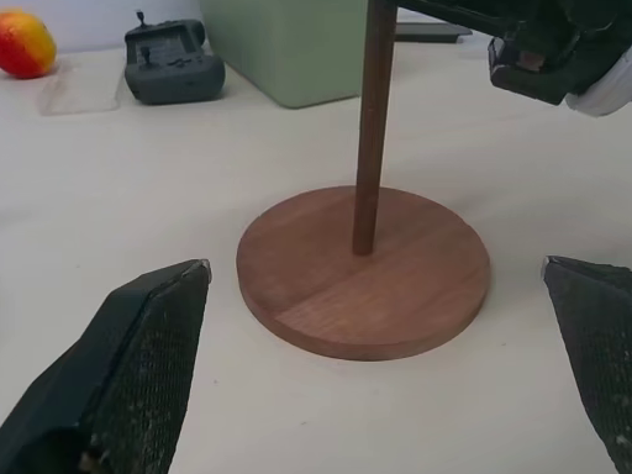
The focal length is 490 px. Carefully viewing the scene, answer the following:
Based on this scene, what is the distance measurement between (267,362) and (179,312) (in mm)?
152

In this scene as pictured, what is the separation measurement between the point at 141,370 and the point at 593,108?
166 mm

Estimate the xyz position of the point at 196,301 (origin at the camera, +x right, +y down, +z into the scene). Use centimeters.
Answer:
(-2.3, 1.3, 9.6)

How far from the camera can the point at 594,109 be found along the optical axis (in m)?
0.165

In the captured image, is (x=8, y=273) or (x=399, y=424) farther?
(x=8, y=273)

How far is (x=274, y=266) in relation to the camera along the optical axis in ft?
0.885

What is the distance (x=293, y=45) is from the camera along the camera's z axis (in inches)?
17.06

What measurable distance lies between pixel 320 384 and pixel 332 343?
0.063ft

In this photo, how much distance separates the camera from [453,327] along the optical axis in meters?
0.235

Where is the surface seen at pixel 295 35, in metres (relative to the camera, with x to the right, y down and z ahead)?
(-0.018, -0.178, 0.428)

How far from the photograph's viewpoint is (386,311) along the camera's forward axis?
24.1cm

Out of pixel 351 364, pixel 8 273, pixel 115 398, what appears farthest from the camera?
pixel 8 273

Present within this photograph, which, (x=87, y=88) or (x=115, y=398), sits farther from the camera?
(x=87, y=88)

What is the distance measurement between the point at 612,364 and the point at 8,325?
10.68 inches

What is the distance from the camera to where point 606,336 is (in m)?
0.079

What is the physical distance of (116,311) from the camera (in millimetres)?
74

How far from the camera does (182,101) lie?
0.490m

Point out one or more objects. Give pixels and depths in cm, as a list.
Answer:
- wooden pole [372, 116]: 21.9 cm
